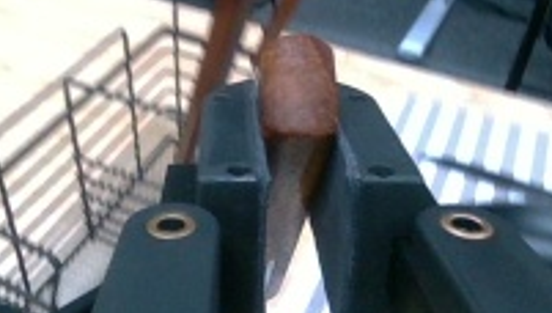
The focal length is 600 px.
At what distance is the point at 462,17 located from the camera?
196.7 centimetres

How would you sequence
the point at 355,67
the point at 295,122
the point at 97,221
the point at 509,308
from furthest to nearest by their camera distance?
the point at 355,67 → the point at 97,221 → the point at 295,122 → the point at 509,308

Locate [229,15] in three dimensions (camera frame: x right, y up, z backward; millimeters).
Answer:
(-18, 55, -229)

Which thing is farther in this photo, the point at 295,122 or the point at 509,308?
the point at 295,122

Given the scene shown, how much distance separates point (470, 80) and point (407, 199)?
171.4 centimetres

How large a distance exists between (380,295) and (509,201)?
419 millimetres

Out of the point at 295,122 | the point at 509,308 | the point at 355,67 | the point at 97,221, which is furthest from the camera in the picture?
the point at 355,67

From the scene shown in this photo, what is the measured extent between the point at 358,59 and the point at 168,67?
0.629 feet

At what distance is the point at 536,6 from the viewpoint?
1.111 m

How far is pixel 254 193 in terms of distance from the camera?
0.248ft

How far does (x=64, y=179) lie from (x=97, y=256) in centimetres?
8.4

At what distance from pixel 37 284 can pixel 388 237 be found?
0.350 metres

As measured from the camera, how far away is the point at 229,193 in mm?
75

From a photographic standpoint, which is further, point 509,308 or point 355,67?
point 355,67

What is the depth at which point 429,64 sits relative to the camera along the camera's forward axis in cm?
174.8

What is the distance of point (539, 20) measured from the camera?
3.647ft

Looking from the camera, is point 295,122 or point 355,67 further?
point 355,67

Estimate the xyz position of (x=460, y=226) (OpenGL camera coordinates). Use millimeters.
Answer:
(22, -8, -74)

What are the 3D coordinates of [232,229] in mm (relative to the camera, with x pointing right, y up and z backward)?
(-6, -9, -77)

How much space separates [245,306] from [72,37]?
0.588 metres

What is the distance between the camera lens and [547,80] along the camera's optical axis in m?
1.693

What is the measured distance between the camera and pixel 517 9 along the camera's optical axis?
1996 mm

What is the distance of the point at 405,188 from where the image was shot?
7.7 centimetres
